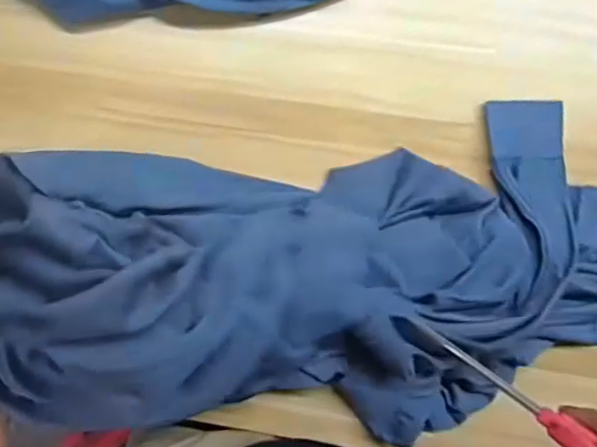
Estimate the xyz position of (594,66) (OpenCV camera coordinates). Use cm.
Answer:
(27.3, -15.7, 61.0)

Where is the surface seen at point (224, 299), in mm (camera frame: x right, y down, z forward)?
(-69, 64, 488)

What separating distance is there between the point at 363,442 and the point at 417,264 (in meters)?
0.185

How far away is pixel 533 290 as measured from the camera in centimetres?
58.6

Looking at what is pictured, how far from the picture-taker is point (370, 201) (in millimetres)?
566

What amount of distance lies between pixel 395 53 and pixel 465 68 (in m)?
0.070

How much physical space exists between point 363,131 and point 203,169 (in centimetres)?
16.8

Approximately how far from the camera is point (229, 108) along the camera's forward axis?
22.19 inches

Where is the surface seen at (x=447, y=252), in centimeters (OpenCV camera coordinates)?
(12.6, 2.3, 56.1)

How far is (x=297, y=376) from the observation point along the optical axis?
55.5 cm

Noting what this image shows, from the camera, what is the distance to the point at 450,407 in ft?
1.991

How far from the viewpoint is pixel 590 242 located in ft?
1.983

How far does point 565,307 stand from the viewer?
0.618 meters

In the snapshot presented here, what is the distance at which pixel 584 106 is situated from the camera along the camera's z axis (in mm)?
623

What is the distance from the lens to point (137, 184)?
20.97 inches
